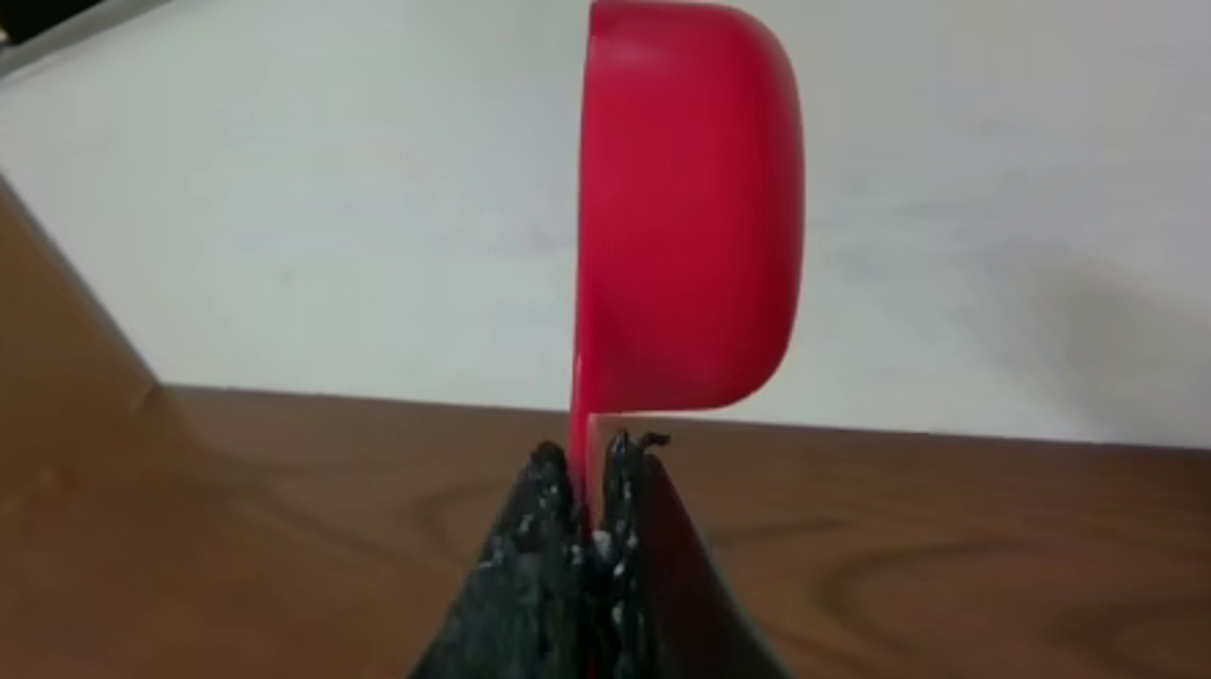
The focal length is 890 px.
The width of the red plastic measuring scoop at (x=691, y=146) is 2.5 centimetres.
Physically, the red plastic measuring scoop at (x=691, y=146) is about 4.7 centimetres in length.
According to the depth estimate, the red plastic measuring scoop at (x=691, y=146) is 9.4 centimetres from the camera.
